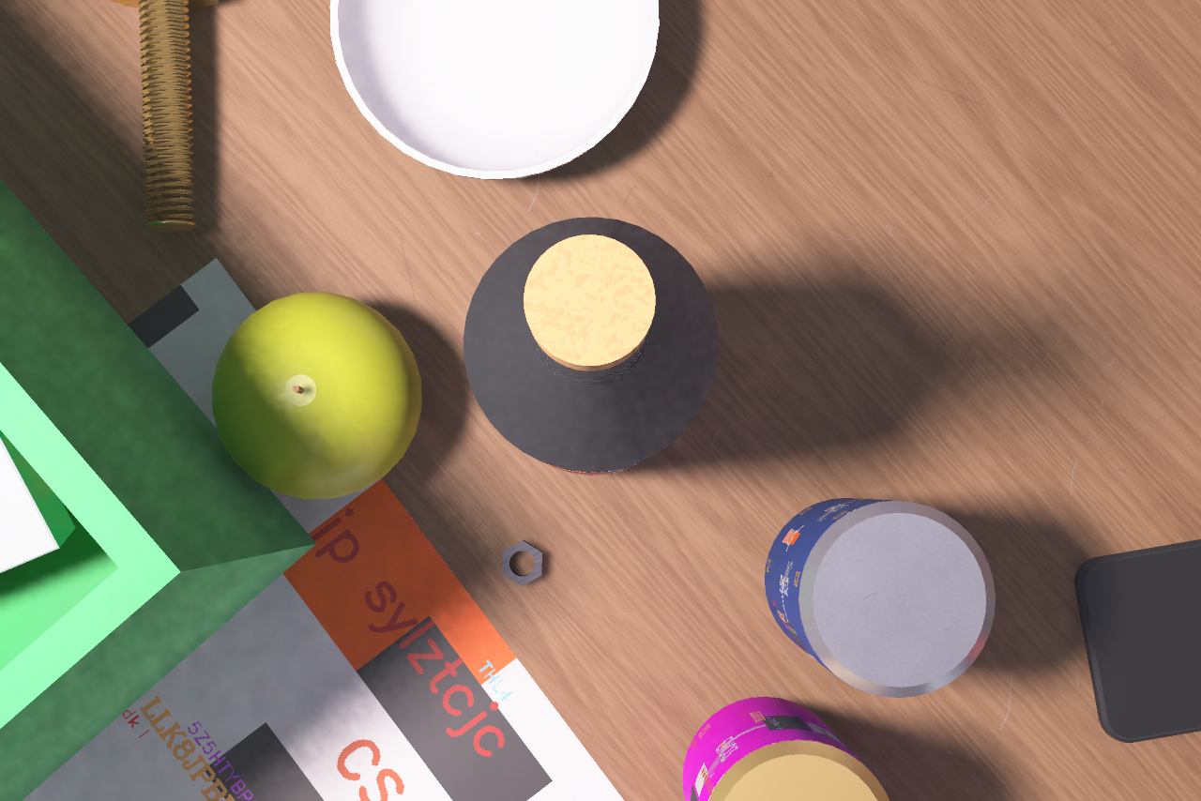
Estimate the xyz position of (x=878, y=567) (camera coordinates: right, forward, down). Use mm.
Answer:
(93, 549, 56)

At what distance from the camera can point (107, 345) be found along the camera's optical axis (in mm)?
604

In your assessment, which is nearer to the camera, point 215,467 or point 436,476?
point 215,467

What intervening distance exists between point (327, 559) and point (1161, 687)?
0.340 m

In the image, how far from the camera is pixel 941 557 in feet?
1.801

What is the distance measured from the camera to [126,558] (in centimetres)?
45.0

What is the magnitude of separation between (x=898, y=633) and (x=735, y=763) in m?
0.070

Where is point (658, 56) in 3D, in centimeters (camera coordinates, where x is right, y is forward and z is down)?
(2.4, 68.1, -14.2)

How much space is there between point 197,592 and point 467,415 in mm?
182

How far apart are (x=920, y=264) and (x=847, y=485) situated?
96 millimetres

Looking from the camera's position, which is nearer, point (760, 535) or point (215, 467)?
point (215, 467)

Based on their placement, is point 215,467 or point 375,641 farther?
point 375,641

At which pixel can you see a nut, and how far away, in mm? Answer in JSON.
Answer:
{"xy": [515, 576], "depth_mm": 661}

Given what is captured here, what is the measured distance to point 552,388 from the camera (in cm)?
44.4

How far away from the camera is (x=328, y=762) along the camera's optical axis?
2.183 feet

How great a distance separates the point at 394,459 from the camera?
62.8 cm

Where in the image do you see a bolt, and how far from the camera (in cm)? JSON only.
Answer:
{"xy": [167, 111], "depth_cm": 64.9}

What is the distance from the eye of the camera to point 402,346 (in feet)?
2.055

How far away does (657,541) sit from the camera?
0.671m
